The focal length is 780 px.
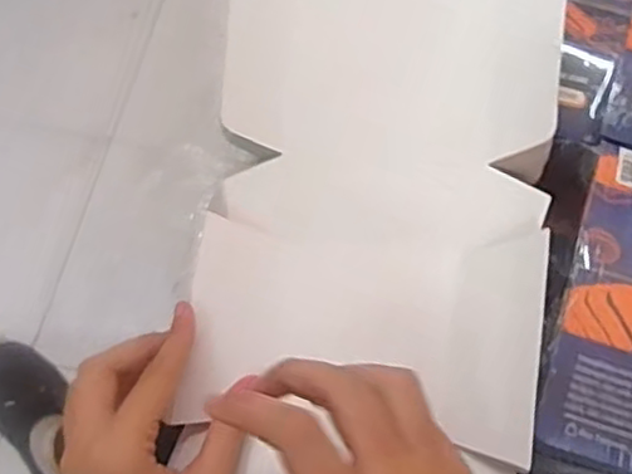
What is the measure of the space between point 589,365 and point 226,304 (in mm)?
178

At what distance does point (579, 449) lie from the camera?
0.349 meters

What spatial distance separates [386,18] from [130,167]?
3.358 feet

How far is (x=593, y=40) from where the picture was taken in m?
0.418

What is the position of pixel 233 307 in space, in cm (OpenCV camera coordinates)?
(-4.1, 3.5, 39.6)

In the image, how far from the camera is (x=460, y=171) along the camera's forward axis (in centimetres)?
39.2

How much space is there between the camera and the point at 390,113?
411mm

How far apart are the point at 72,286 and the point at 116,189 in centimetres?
17.9

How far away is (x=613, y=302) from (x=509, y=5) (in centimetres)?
15.6

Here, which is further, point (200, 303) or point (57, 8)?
point (57, 8)

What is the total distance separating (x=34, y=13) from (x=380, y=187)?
142.1 cm

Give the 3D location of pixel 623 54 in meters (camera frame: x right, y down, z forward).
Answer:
(0.167, -0.099, 0.413)

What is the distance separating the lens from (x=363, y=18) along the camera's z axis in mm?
417

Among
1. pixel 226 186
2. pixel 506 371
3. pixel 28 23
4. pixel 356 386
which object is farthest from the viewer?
pixel 28 23

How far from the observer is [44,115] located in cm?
157.9

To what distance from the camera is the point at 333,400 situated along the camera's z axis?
0.291 meters

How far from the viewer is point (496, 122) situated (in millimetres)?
389

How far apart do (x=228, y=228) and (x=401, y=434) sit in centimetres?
16.2

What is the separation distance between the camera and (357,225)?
40.4 centimetres

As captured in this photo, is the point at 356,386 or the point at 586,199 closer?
the point at 356,386

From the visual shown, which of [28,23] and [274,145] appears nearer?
[274,145]

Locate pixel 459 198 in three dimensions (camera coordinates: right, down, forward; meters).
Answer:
(0.072, -0.020, 0.389)

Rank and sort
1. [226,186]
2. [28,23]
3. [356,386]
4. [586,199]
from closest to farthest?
[356,386] < [586,199] < [226,186] < [28,23]
